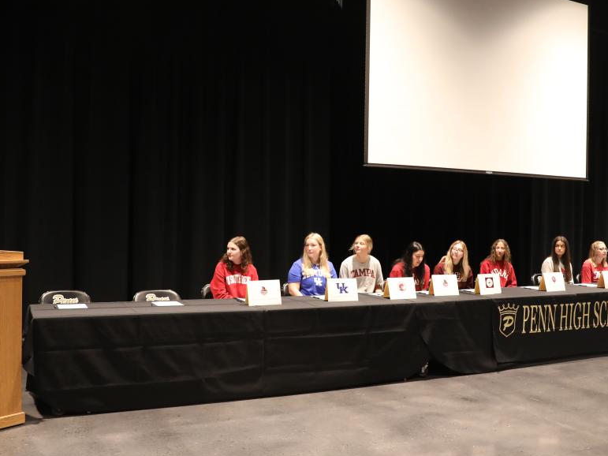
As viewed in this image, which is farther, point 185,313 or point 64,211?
point 64,211

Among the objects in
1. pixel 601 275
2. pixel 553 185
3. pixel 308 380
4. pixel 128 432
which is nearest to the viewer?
pixel 128 432

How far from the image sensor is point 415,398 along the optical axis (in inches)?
133

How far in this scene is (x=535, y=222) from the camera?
728 centimetres

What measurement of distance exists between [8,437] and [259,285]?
1400mm

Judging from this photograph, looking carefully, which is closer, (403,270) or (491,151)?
(403,270)

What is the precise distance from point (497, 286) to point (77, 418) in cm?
280

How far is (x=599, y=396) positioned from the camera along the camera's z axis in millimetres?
3414

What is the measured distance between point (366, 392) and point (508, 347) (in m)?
1.17

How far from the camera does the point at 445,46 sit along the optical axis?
5.26 metres

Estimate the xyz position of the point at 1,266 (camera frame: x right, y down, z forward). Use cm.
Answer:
(-137, 17, 276)

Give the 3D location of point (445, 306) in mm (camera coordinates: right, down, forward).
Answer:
(914, 504, 3791)

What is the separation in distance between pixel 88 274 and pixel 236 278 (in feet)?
5.46

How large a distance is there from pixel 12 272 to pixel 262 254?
121 inches

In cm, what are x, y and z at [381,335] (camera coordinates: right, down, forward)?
(47, 66, 362)

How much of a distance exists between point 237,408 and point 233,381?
0.16 metres

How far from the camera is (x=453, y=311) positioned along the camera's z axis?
3.82 metres

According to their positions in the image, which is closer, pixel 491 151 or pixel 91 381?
pixel 91 381

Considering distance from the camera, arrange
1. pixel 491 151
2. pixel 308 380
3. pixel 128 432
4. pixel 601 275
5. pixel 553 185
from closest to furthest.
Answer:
pixel 128 432
pixel 308 380
pixel 601 275
pixel 491 151
pixel 553 185

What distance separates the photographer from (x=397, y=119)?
16.6 feet

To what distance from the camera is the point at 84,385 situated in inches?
117

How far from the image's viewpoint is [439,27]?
5211mm

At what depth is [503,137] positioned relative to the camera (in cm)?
558
